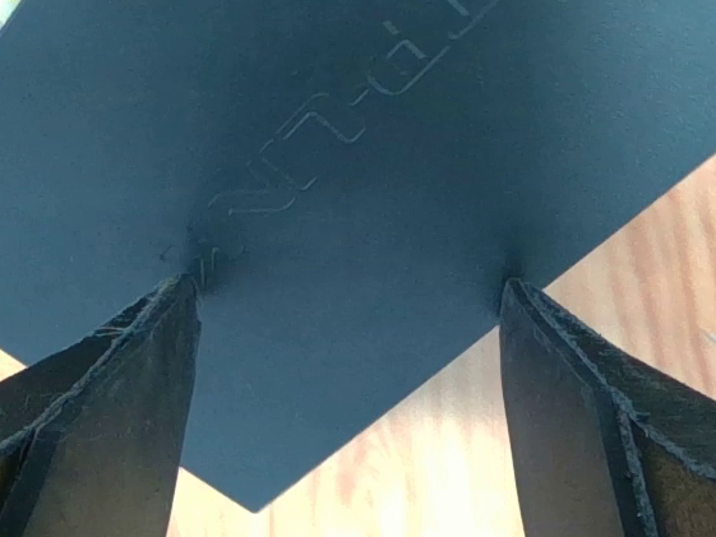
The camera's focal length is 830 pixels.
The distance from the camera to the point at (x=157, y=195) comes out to 0.140 metres.
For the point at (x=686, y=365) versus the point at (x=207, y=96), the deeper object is the point at (x=686, y=365).
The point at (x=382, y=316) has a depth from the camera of 0.152 metres.
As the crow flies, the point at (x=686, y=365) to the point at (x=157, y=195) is 0.120 metres.
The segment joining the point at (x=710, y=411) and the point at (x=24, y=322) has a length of 0.117 metres.
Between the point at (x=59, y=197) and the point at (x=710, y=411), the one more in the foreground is the point at (x=710, y=411).
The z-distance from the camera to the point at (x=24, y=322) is 0.153 metres.
